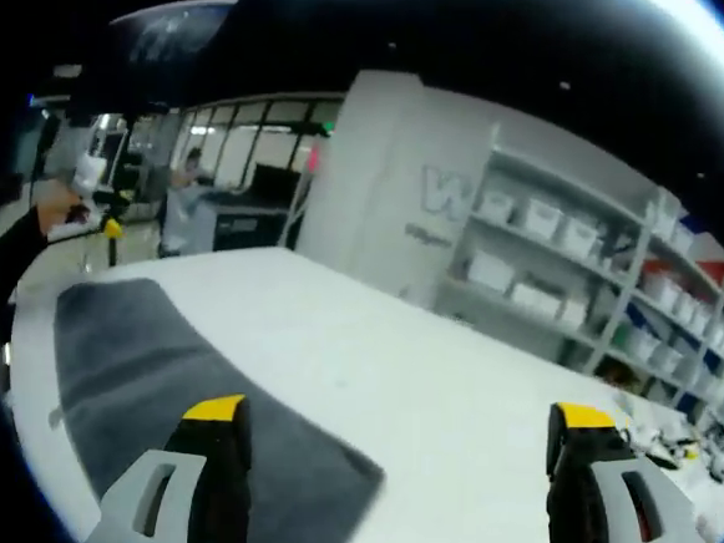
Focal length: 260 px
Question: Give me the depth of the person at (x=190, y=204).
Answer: about 2.09 m

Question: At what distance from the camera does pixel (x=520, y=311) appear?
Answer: about 1.82 m

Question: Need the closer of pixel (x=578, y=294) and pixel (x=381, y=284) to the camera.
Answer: pixel (x=578, y=294)

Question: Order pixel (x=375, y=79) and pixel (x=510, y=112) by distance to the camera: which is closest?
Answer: pixel (x=510, y=112)

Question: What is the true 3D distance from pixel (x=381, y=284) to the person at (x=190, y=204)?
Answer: about 2.17 m

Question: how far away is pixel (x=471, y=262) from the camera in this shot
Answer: about 2.15 m

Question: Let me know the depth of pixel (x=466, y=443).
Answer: about 0.36 m

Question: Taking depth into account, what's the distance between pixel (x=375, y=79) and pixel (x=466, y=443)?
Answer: about 3.24 m

